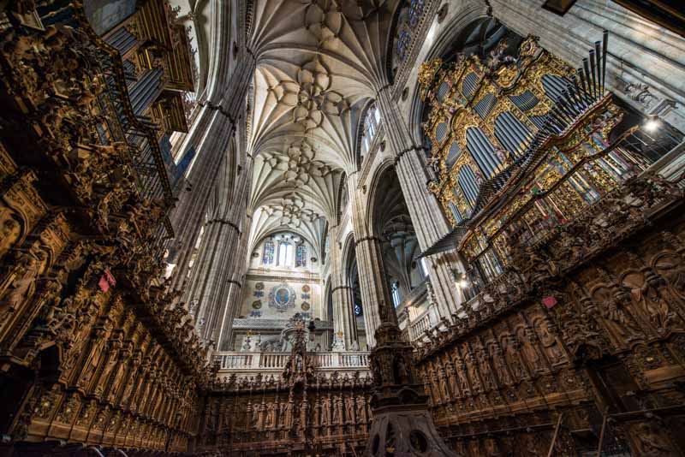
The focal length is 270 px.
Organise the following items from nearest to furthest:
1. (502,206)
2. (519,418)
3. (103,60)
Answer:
(103,60), (519,418), (502,206)

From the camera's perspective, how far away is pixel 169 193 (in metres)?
5.45

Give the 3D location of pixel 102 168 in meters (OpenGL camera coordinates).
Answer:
(-2.41, 0.61, -2.75)

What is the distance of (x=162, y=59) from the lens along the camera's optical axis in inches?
221

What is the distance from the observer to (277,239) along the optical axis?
1134 inches

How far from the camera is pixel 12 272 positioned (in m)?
2.09

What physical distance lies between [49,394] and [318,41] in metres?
20.9

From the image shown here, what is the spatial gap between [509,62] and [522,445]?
1033 cm

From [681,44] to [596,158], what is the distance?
1.98m

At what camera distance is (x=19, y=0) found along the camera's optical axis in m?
1.93

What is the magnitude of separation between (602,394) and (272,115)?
70.4ft

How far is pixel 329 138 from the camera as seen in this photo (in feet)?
71.7

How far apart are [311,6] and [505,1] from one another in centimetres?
1309

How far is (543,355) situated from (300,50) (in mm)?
20109

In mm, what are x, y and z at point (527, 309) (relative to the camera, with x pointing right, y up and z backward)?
(4002, -1747, -5910)

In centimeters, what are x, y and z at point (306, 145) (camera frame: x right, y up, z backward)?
(-297, 697, -2284)

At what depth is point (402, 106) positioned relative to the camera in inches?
579

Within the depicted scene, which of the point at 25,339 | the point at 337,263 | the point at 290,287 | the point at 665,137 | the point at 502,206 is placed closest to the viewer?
the point at 25,339

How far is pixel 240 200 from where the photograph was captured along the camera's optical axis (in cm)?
1617

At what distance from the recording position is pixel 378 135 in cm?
1684

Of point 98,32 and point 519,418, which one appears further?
point 519,418

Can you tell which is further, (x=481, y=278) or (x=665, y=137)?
(x=481, y=278)

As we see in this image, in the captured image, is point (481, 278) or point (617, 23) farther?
point (481, 278)
